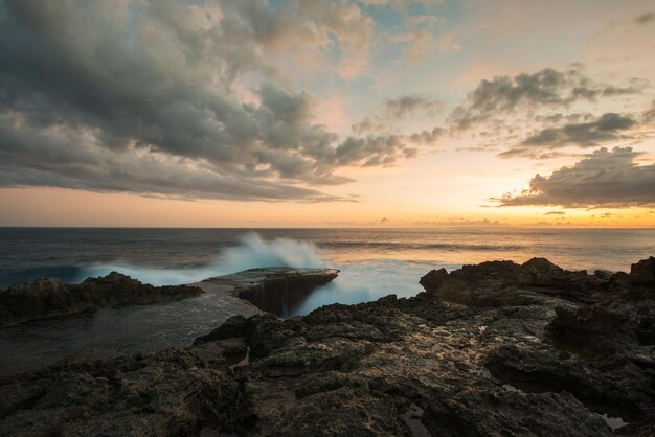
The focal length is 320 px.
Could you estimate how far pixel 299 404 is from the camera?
20.4ft

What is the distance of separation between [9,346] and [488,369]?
15.8 meters

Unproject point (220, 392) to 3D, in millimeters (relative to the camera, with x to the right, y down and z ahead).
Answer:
(-2327, 3780, 7043)

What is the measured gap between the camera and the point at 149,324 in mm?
14352

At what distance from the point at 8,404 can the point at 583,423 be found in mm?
10564

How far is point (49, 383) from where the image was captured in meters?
7.12

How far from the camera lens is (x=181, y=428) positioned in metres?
5.93

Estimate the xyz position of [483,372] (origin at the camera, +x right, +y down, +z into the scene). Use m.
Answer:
(3.98, 3.92, 8.25)

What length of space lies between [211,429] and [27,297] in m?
14.5

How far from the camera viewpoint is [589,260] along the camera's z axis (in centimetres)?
6275

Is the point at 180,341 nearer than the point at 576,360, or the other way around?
the point at 576,360

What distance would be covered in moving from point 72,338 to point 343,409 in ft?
40.7

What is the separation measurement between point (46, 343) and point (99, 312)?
4.48m

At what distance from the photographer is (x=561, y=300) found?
1523cm

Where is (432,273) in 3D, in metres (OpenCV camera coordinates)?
(7.08, 3.70, 21.84)

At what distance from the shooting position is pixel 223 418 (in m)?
6.49

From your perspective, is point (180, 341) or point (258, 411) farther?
point (180, 341)

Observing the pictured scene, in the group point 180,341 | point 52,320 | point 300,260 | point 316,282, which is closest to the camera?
point 180,341

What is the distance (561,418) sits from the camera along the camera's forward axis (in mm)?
5574

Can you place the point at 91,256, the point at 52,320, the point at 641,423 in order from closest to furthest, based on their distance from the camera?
the point at 641,423 → the point at 52,320 → the point at 91,256

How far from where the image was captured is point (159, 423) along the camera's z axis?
226 inches

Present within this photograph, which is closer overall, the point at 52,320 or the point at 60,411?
the point at 60,411

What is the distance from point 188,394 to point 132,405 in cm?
100
